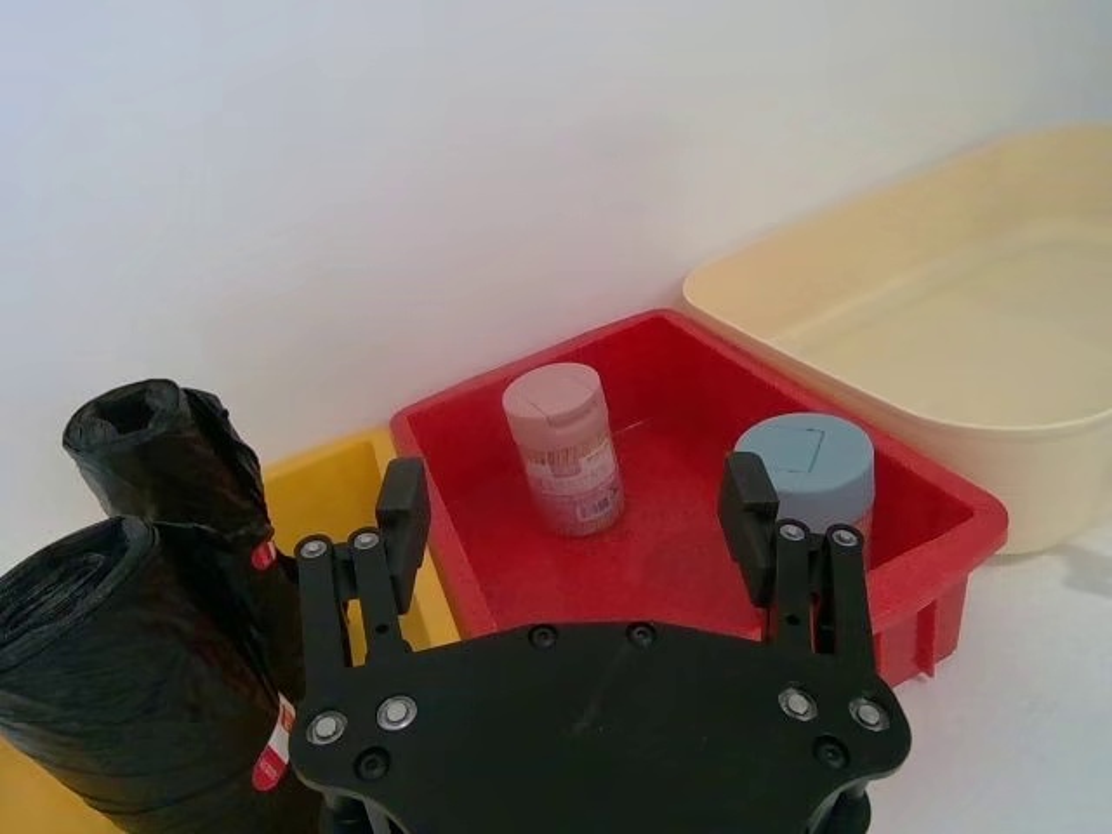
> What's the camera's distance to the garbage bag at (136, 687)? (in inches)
6.1 in or so.
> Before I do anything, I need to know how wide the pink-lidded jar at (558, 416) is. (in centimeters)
Approximately 4.6 cm.
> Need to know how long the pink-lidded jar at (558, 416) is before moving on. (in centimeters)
9.2 cm end to end.
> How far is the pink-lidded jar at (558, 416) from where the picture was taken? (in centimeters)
I'd estimate 33.1 cm.
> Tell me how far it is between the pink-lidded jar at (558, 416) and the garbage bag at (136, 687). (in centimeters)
Straight line: 21.1 cm.
